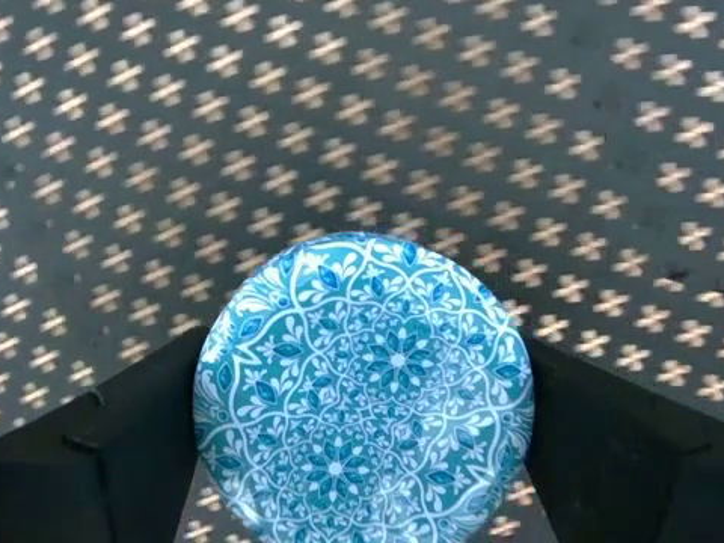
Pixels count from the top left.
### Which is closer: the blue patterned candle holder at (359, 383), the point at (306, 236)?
blue patterned candle holder at (359, 383)

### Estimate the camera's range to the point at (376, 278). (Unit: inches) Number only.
3.3

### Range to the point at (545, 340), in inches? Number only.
5.2

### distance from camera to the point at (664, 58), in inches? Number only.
4.9

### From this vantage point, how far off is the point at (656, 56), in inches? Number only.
4.9

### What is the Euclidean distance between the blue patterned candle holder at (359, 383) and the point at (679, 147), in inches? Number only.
4.1

